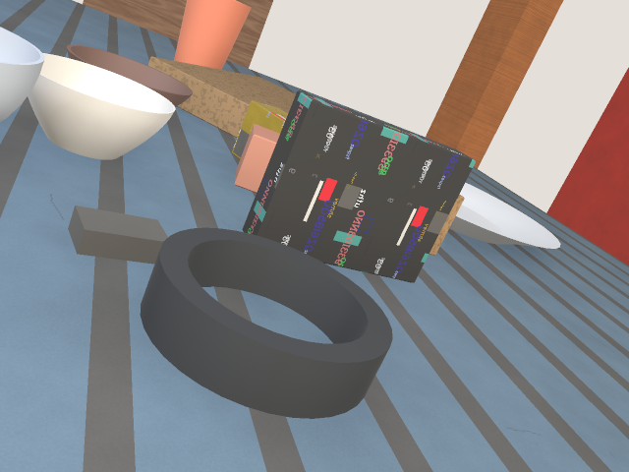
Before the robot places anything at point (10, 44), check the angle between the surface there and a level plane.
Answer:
About 86°.
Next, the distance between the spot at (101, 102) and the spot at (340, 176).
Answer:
About 135 millimetres.
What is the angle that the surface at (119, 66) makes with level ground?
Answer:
About 58°.
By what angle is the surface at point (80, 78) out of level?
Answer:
About 67°.
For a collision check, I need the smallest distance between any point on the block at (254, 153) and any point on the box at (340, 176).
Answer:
About 75 millimetres.
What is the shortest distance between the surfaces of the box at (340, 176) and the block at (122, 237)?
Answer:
About 63 millimetres.
